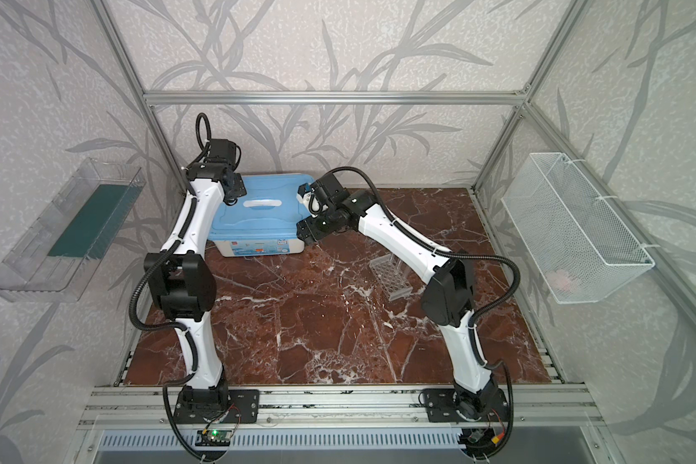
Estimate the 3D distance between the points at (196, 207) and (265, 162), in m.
0.635
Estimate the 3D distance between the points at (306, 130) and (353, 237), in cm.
41.2
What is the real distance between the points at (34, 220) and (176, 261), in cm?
34.3
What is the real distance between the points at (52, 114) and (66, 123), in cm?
3.6
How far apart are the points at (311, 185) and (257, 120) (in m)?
0.461
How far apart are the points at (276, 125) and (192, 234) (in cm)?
62.8
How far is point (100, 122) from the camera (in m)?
0.811
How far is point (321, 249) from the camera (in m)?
1.051
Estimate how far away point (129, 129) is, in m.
0.935
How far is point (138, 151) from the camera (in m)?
0.979
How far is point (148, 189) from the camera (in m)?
1.039
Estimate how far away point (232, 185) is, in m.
0.702
